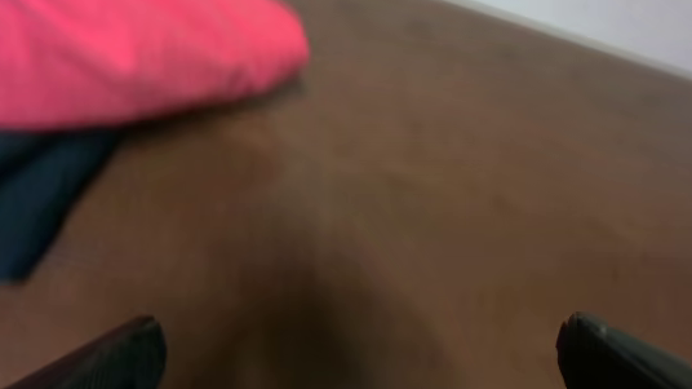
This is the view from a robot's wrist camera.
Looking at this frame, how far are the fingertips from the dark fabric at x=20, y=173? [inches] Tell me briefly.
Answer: The fingertips are 8.1 inches from the dark fabric at x=20, y=173.
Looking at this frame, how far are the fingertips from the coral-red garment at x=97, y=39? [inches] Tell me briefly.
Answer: The fingertips are 7.8 inches from the coral-red garment.
